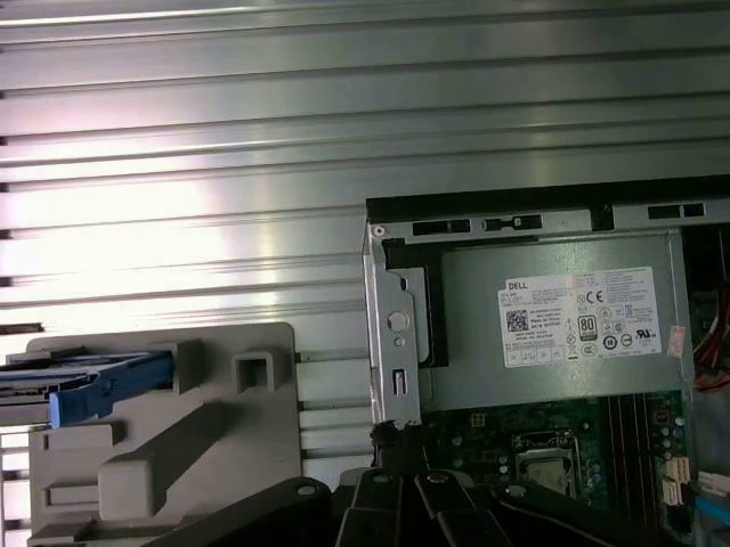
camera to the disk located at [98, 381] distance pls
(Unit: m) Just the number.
0.236
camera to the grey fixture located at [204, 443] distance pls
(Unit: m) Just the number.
0.326
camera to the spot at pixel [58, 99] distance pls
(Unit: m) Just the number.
0.379
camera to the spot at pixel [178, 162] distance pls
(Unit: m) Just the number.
0.378
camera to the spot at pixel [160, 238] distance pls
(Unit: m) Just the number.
0.375
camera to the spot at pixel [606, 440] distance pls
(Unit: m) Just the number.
0.352
